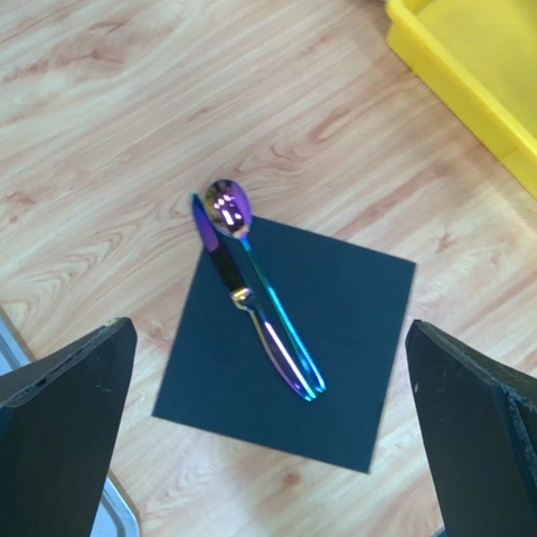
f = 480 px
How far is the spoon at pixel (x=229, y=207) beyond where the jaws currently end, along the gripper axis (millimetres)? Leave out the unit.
235
